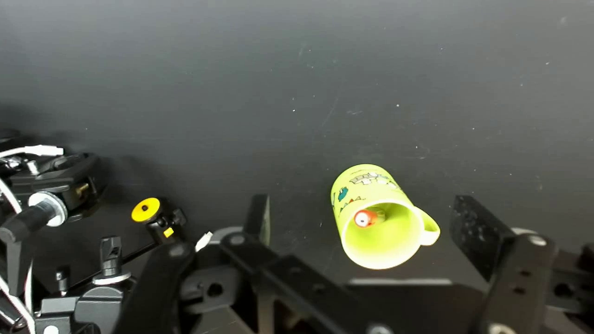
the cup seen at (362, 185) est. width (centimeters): 12.2
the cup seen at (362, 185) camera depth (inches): 14.7
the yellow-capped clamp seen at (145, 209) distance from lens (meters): 0.402
